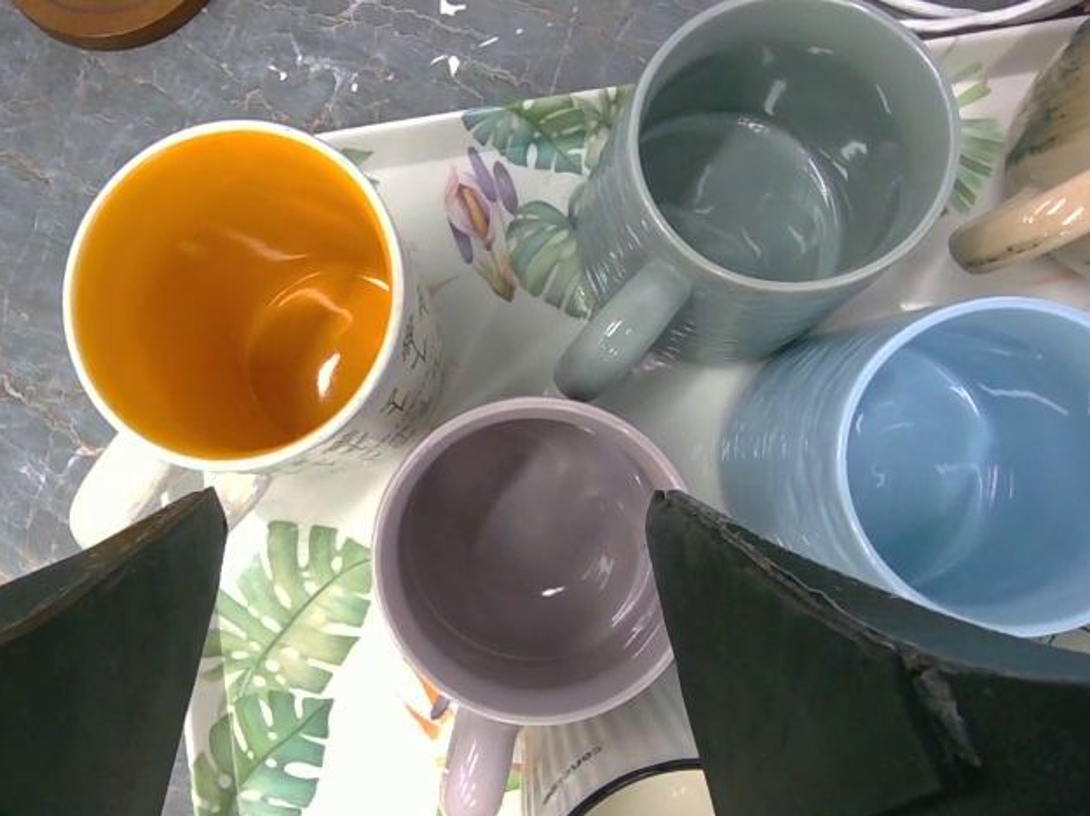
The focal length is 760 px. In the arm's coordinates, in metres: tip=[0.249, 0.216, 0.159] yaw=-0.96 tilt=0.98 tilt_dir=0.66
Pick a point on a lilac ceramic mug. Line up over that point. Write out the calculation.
Lilac ceramic mug: at (513, 583)
Going straight down, the gripper lands at: (462, 498)
Gap right in the image ≈ 0.019 m
Gap up in the image ≈ -0.033 m
Image right, in the arm's axes = (cos(yaw), sin(yaw)) = (cos(-0.96), sin(-0.96)) = (0.574, -0.819)
Image up, in the arm's axes = (-sin(yaw), cos(yaw)) = (0.819, 0.574)
Move = gap right × image right + gap up × image up = 0.019 × (0.574, -0.819) + (-0.033) × (0.819, 0.574) = (-0.016, -0.035) m
Target = tip + move = (0.249, 0.216) + (-0.016, -0.035) = (0.233, 0.181) m
Distance to move = √((-0.016)² + (-0.035)²) = 0.038 m
Lined up to begin with (within 0.02 m)? 0.038 ≥ 0.02, so no
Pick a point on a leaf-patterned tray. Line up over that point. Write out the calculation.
Leaf-patterned tray: at (318, 724)
Going straight down, the gripper lands at: (462, 498)
Gap right in the image ≈ -0.058 m
Gap up in the image ≈ -0.089 m
Image right, in the arm's axes = (cos(yaw), sin(yaw)) = (cos(-0.96), sin(-0.96)) = (0.574, -0.819)
Image up, in the arm's axes = (-sin(yaw), cos(yaw)) = (0.819, 0.574)
Move = gap right × image right + gap up × image up = -0.058 × (0.574, -0.819) + (-0.089) × (0.819, 0.574) = (-0.106, -0.004) m
Target = tip + move = (0.249, 0.216) + (-0.106, -0.004) = (0.143, 0.212) m
Distance to move = √((-0.106)² + (-0.004)²) = 0.106 m
Lined up to begin with (within 0.02 m)? 0.106 ≥ 0.02, so no
